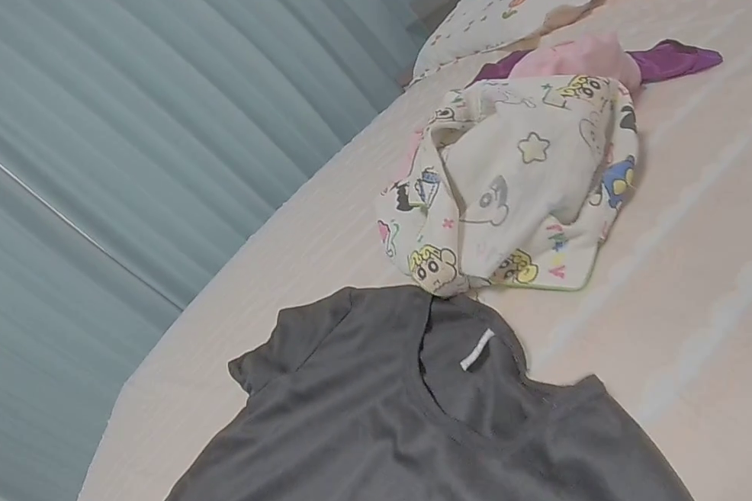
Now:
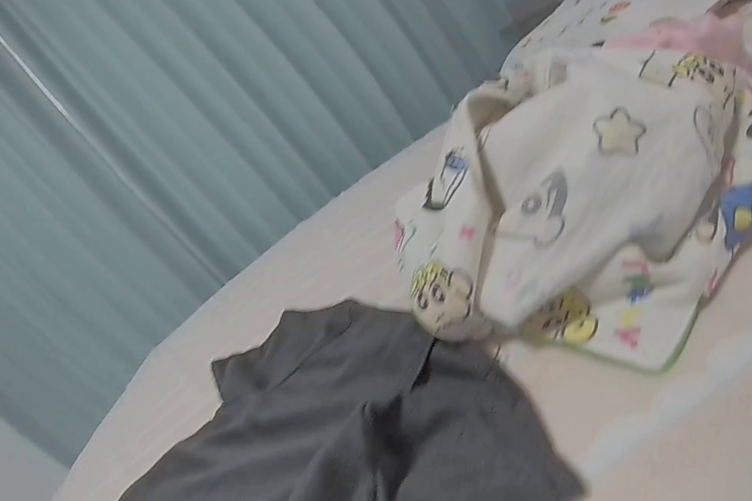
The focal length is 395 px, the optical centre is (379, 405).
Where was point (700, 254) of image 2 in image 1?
[594, 213]
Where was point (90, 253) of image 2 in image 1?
[43, 300]
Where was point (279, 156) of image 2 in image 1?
[216, 177]
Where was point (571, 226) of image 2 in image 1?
[513, 211]
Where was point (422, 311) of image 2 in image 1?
[422, 280]
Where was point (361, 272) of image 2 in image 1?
[344, 265]
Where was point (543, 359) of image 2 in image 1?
[507, 296]
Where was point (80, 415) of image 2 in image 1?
[57, 464]
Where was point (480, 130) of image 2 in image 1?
[441, 152]
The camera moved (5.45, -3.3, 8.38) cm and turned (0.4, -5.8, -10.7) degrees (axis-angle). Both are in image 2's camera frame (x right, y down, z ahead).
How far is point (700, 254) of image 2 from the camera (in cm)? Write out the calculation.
Match in image 1: (594, 213)
Lens distortion: too large to triangulate
Depth ≈ 13.0 cm
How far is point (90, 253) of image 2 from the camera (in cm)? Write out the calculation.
Match in image 1: (43, 300)
Lens distortion: too large to triangulate
Depth ≈ 143.0 cm
